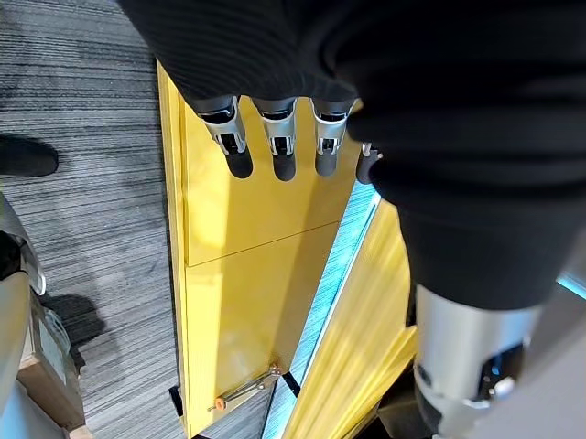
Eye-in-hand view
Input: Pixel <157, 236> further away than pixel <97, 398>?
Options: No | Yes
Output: No
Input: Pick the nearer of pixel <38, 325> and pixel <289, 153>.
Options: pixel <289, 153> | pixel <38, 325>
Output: pixel <289, 153>
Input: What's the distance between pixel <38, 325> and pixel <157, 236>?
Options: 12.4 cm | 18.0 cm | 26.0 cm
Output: 26.0 cm
